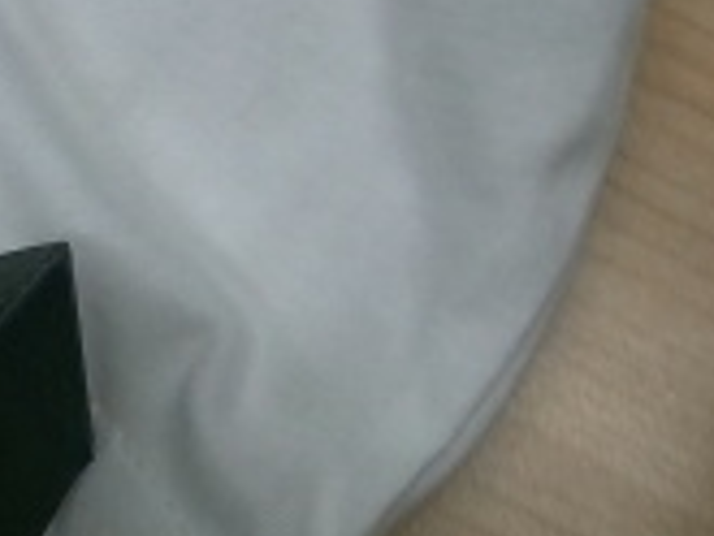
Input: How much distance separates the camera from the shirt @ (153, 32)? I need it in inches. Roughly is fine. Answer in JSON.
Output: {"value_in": 5}
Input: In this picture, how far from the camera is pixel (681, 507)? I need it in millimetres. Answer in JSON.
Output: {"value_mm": 104}
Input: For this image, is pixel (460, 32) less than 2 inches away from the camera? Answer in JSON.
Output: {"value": false}
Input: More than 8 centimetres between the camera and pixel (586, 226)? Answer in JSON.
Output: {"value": true}
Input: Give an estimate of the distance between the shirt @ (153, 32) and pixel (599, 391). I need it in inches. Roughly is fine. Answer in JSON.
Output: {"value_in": 3}
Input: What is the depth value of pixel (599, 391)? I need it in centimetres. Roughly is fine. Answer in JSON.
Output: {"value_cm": 11}
